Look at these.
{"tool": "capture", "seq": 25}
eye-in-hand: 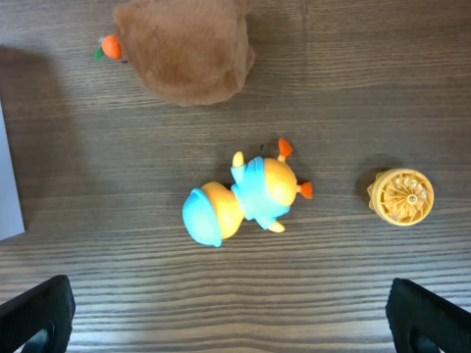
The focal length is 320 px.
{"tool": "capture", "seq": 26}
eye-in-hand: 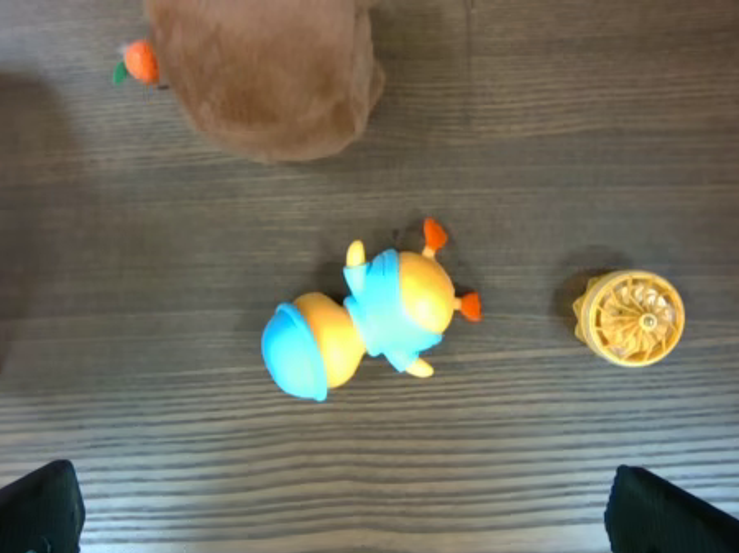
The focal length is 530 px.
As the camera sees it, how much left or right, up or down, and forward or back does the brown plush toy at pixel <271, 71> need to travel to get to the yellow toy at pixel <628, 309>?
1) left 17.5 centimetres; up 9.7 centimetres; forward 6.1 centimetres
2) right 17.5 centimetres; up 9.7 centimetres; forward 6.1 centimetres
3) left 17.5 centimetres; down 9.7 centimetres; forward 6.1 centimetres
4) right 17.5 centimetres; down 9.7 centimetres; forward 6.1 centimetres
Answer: 4
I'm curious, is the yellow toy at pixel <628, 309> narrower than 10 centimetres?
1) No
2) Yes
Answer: 2
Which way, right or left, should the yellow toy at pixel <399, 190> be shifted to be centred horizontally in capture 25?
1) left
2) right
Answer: 1
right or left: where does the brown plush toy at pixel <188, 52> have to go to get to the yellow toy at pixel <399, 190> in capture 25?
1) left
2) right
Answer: 2
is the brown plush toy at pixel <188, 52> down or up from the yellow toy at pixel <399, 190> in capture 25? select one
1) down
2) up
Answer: 2
